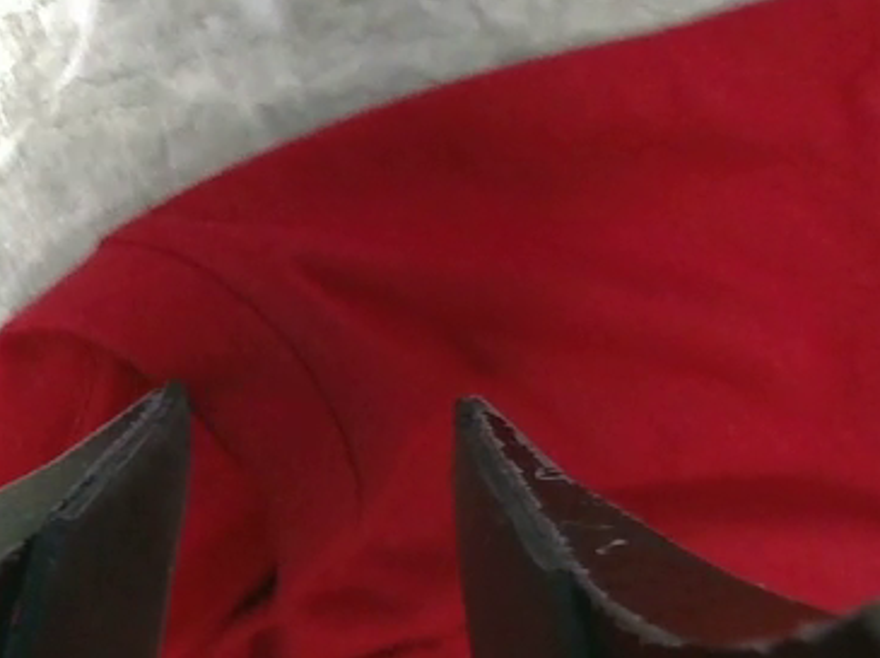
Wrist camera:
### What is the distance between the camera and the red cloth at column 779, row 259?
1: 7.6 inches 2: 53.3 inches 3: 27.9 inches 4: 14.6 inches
1

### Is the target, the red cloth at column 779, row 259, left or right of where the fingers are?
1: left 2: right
2

